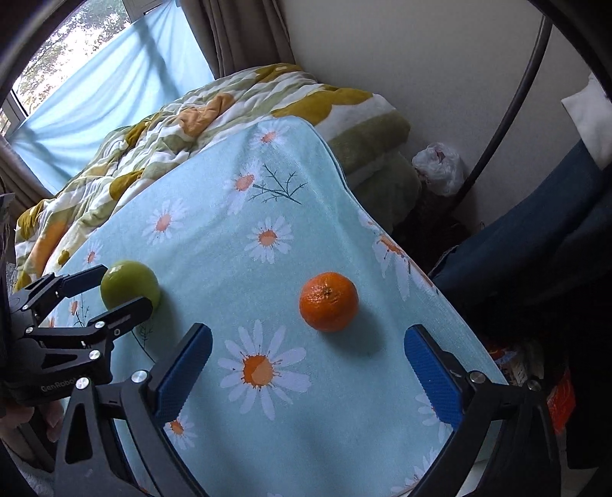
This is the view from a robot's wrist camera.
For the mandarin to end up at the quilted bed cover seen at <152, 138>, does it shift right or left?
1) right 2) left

2) left

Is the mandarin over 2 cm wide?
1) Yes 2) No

1) Yes

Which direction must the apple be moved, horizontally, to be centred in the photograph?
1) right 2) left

1) right

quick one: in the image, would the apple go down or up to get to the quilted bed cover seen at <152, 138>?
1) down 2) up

2) up

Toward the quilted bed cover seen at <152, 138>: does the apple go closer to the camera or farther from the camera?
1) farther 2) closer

1) farther

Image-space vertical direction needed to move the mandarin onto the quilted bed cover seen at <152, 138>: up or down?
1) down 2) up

2) up

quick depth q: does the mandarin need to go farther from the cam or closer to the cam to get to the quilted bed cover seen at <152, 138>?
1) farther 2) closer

1) farther

